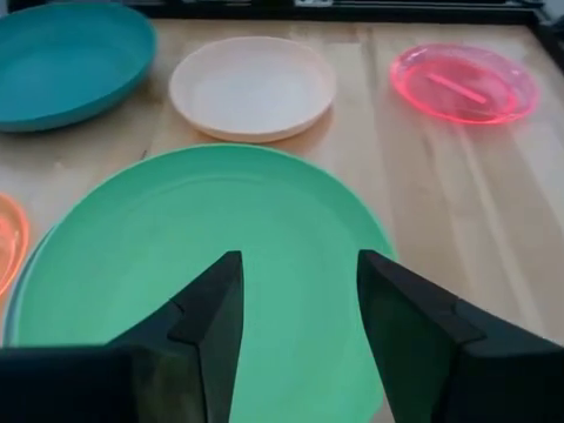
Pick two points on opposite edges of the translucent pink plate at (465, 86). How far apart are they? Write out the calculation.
Real span ≈ 16.8 cm
Opposite edges: (390, 73), (537, 94)
Span in pixels = √((537 - 390)² + (94 - 73)²) = 148 px
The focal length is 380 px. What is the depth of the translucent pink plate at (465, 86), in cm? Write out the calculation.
Depth = focal length × real span / span in pixels = 380 × 16.8 / 148 = 43.1 cm
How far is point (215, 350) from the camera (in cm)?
7.2
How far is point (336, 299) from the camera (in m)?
0.27
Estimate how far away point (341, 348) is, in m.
0.25
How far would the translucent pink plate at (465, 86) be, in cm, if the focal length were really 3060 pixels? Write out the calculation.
Depth = focal length × real span / span in pixels = 3060 × 16.8 / 148 = 347.4 cm
